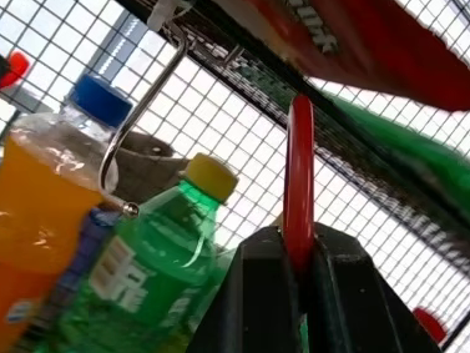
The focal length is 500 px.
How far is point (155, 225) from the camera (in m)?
0.288
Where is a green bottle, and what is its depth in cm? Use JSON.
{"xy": [152, 271], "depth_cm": 28.1}
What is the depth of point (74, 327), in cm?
29.7
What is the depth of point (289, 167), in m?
0.089
